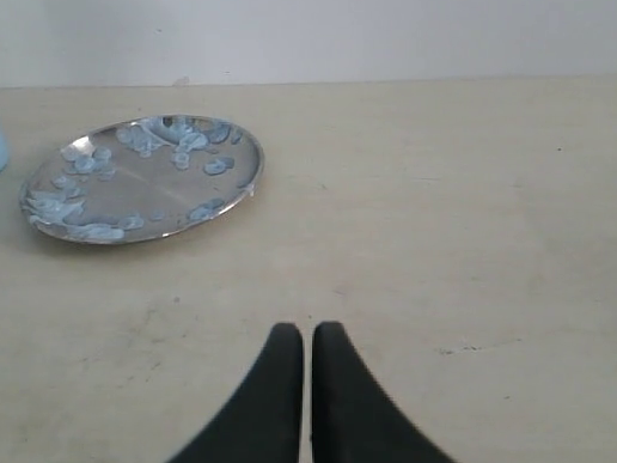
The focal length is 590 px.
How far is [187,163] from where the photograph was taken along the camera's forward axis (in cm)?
52.9

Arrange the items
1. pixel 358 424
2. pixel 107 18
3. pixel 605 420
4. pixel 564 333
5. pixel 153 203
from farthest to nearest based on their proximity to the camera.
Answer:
pixel 107 18 → pixel 153 203 → pixel 564 333 → pixel 605 420 → pixel 358 424

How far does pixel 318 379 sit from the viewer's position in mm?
95

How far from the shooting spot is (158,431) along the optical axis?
312 millimetres

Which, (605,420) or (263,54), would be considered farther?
(263,54)

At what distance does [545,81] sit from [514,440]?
0.45m

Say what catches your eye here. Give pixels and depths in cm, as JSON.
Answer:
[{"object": "steel plate", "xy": [144, 178], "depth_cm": 51.3}]

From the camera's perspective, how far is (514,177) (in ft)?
1.57

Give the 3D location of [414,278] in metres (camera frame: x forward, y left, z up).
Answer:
(0.392, -0.070, -0.031)

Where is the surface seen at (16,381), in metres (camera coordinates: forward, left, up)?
(0.346, 0.167, -0.085)

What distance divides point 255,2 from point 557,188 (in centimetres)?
35.7

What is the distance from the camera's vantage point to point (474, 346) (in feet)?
1.12

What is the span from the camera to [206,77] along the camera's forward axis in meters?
0.67

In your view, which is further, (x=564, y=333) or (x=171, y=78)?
(x=171, y=78)

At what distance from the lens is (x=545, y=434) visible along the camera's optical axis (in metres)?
0.29

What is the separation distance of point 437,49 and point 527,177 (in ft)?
0.71

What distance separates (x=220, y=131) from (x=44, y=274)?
0.21 metres

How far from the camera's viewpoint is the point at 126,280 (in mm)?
410
